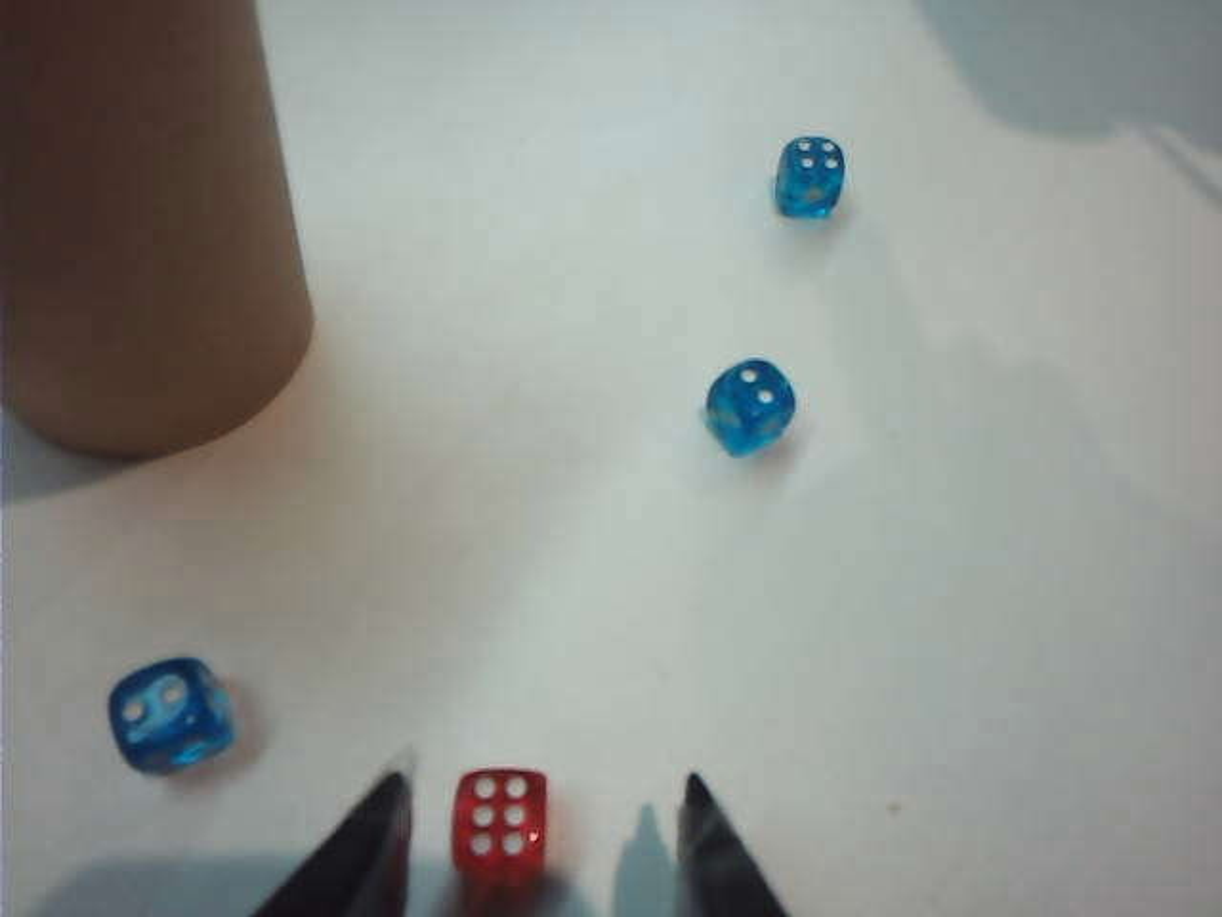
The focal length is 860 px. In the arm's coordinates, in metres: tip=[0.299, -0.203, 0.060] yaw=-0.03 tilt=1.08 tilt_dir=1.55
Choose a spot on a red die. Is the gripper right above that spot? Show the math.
Red die: pixel (501, 824)
Spot straight below the gripper: (555, 838)
Error right in the image ~ -0.007 m
Error up in the image ~ 0.001 m
Image right, in the arm's axes = (cos(yaw), sin(yaw)) = (cos(-0.03), sin(-0.03)) = (1.000, -0.030)
Image up, in the arm's axes = (-sin(yaw), cos(yaw)) = (0.030, 1.000)
Move = error right * image right + error up * image up = -0.007 * (1.000, -0.030) + 0.001 * (0.030, 1.000) = (-0.007, 0.001) m
New position = tip + move = (0.299, -0.203) + (-0.007, 0.001) = (0.292, -0.202) m
Distance to move = sqrt((-0.007)**2 + 0.001**2) = 0.007 m
Lined up (within 0.02 m)? 0.007 < 0.02, so yes
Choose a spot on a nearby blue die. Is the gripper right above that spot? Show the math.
Nearby blue die: pixel (174, 713)
Spot straight below the gripper: (555, 838)
Error right in the image ~ -0.050 m
Error up in the image ~ 0.013 m
Image right, in the arm's axes = (cos(yaw), sin(yaw)) = (cos(-0.03), sin(-0.03)) = (1.000, -0.030)
Image up, in the arm's axes = (-sin(yaw), cos(yaw)) = (0.030, 1.000)
Move = error right * image right + error up * image up = -0.050 * (1.000, -0.030) + 0.013 * (0.030, 1.000) = (-0.050, 0.014) m
New position = tip + move = (0.299, -0.203) + (-0.050, 0.014) = (0.249, -0.189) m
Distance to move = sqrt((-0.050)**2 + 0.014**2) = 0.052 m
Lined up (within 0.02 m)? 0.052 >= 0.02, so no
